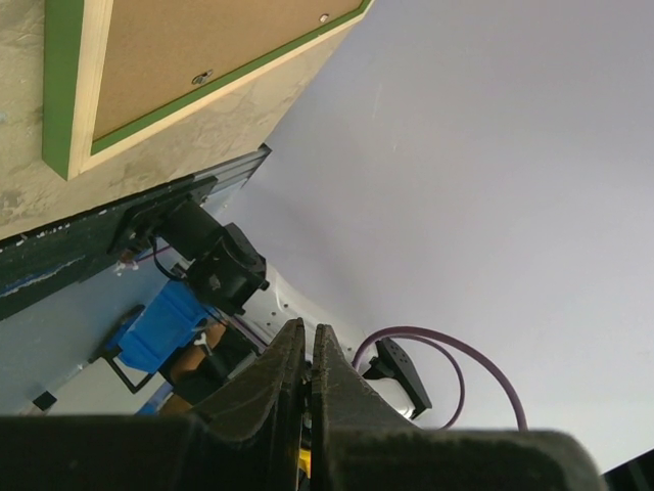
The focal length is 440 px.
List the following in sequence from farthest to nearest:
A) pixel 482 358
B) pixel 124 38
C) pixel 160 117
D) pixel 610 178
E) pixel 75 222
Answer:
pixel 482 358
pixel 610 178
pixel 75 222
pixel 160 117
pixel 124 38

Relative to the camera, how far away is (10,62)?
19.4cm

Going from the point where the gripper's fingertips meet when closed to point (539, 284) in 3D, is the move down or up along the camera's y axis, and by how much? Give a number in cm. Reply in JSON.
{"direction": "down", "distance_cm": 4.5}

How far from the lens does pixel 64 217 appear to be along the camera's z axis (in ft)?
1.13

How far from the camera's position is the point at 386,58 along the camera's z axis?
2.350ft

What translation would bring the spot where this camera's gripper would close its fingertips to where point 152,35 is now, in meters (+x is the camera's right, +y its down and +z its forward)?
(-0.090, -0.141, 0.093)

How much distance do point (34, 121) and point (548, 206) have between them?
727mm

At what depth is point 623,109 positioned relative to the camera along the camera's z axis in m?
0.66

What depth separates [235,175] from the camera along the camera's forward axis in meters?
0.74

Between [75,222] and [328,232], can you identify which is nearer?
[75,222]

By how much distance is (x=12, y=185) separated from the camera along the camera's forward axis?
0.26 m

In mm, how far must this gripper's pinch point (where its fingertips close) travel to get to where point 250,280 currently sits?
379

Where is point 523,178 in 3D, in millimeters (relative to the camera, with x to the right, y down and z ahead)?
(329, -112, 727)

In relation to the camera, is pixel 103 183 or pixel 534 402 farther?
pixel 534 402

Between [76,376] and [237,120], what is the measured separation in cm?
69.0

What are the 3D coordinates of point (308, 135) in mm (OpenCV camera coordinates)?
(-33, -195, 785)

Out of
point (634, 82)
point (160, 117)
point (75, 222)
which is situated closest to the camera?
point (160, 117)

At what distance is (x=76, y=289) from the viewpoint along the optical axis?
49.6cm

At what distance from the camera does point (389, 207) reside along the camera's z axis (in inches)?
31.24

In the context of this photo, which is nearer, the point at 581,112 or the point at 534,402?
the point at 581,112

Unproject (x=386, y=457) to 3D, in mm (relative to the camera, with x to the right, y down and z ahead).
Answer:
(4, 15, 31)

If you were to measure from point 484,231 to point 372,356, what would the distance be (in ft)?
1.07

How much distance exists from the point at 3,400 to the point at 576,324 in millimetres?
915

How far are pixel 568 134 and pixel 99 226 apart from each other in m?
0.68

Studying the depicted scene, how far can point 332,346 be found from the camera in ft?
0.35

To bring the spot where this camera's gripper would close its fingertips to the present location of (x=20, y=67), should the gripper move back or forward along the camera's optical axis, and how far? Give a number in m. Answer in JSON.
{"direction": "forward", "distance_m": 0.052}

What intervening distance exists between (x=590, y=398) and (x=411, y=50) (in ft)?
2.36
